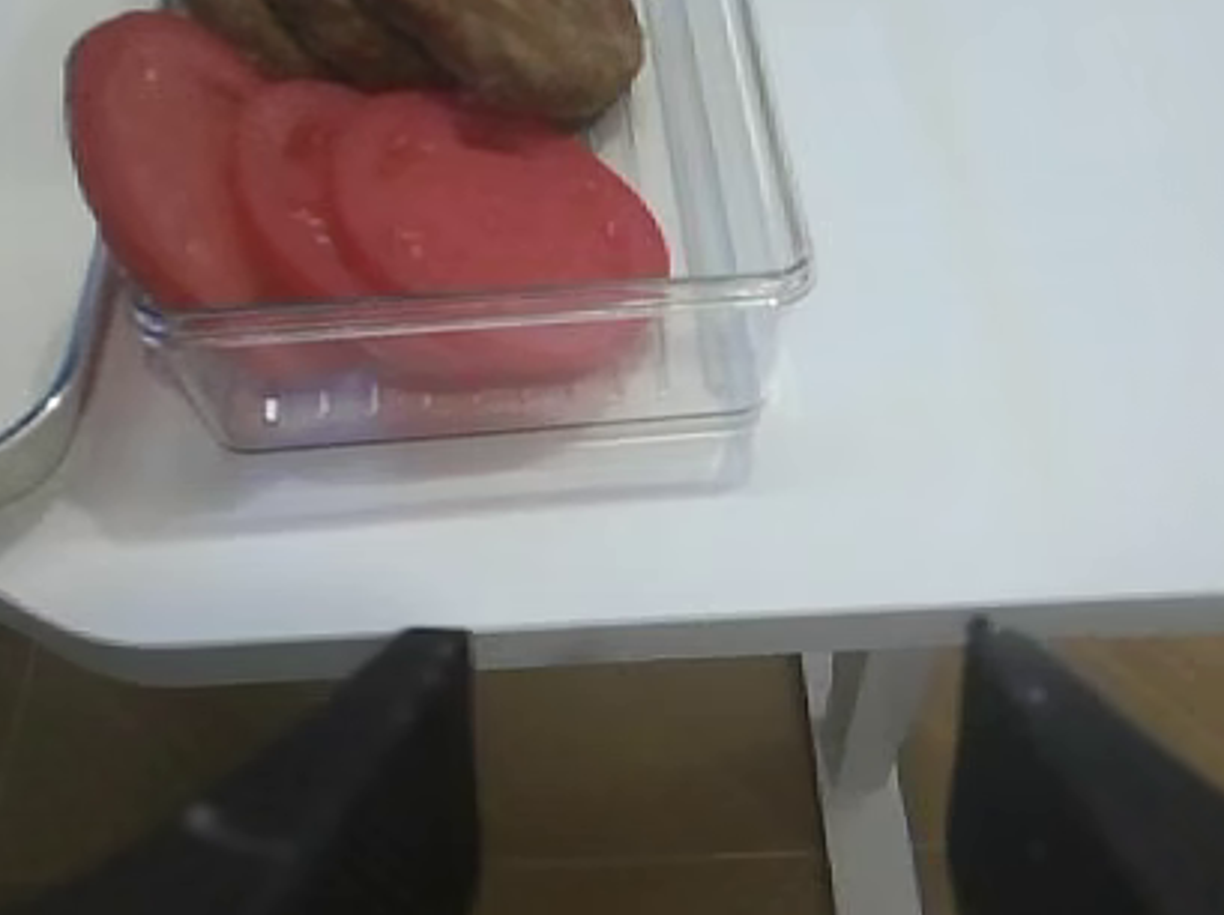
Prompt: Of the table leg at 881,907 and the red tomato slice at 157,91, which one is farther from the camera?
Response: table leg

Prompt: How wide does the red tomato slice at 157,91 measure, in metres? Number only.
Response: 0.031

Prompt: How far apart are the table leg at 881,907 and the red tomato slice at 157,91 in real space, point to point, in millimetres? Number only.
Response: 879

